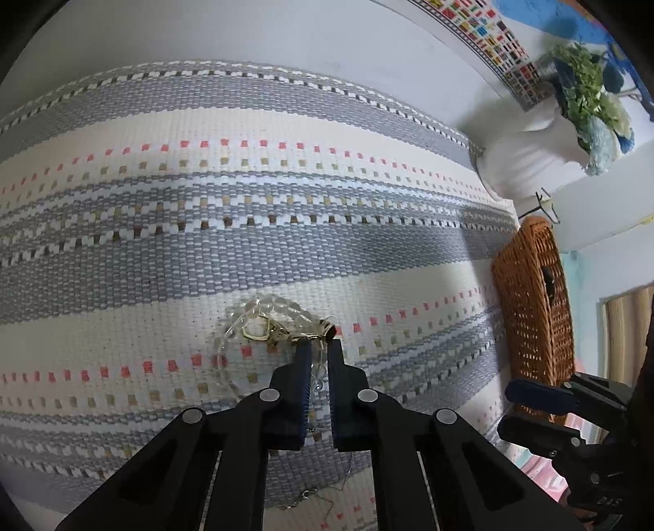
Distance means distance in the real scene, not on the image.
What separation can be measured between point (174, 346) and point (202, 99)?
0.509ft

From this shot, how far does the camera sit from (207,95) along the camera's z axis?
0.411ft

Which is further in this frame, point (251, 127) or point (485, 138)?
point (485, 138)

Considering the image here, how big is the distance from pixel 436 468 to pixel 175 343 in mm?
116

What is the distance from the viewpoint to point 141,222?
0.105 metres

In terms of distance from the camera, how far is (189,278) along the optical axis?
0.113 m

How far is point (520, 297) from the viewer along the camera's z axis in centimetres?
19.5

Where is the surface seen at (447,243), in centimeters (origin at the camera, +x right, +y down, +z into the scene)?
(11.4, -3.2, 20.6)

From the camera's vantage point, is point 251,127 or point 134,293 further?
point 251,127

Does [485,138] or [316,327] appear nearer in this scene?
[316,327]

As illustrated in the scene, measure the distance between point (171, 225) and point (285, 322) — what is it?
80 millimetres

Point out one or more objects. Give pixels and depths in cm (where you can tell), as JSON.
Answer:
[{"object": "striped mat", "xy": [285, 253], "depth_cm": 13.8}, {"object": "clear bead bracelet", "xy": [261, 310]}]

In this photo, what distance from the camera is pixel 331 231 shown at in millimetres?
154

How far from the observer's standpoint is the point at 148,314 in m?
0.099

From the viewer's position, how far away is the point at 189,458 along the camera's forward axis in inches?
1.85

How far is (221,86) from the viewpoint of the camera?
13.0cm

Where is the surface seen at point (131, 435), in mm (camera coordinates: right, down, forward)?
(-92, 76, 78)

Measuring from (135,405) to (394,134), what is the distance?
28.0 cm
